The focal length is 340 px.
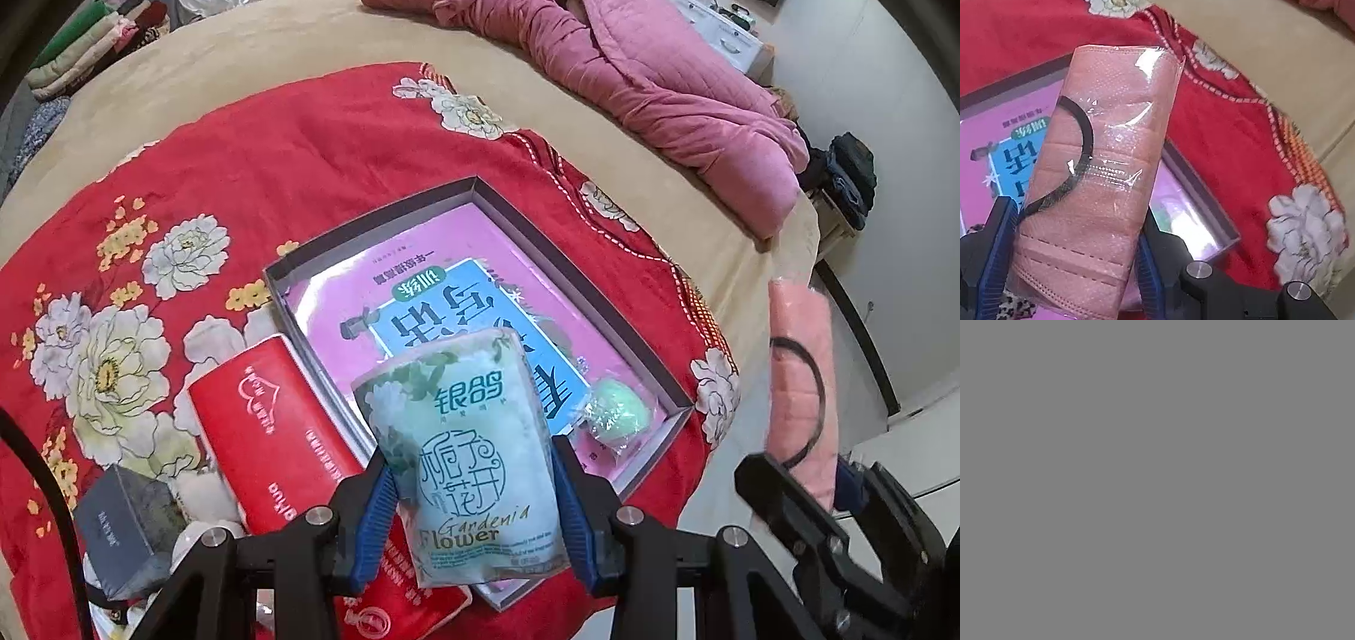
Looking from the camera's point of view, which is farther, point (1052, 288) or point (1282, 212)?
point (1282, 212)

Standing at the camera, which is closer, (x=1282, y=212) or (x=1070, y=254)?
(x=1070, y=254)

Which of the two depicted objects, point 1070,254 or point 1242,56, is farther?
point 1242,56

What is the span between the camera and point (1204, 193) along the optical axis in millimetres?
297

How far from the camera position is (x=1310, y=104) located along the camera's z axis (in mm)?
398

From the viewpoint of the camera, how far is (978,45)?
0.479 metres

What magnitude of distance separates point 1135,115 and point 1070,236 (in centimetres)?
4.4

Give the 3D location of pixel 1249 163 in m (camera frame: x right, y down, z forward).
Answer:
(0.095, 0.004, 0.342)

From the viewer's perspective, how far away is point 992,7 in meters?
0.531

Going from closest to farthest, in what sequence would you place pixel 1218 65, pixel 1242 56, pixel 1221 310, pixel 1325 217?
pixel 1221 310 → pixel 1325 217 → pixel 1218 65 → pixel 1242 56

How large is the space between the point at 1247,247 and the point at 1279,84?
0.232 meters

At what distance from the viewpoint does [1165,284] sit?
0.271ft

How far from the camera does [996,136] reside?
14.36 inches

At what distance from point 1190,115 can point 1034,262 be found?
11.59 inches

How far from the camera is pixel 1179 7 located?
1.774 ft

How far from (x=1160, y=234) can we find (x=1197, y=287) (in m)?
0.027

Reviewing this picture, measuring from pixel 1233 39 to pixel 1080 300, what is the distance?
0.467 metres

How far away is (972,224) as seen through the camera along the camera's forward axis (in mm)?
299

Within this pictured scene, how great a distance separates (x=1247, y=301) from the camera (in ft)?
0.269

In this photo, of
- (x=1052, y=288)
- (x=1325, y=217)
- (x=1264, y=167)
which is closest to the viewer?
(x=1052, y=288)

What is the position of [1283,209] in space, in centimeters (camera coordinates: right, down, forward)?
(12.2, 4.9, 30.9)

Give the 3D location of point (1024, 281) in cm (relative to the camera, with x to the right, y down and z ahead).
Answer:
(-4.1, 4.1, 9.9)

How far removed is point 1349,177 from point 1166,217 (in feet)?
0.687
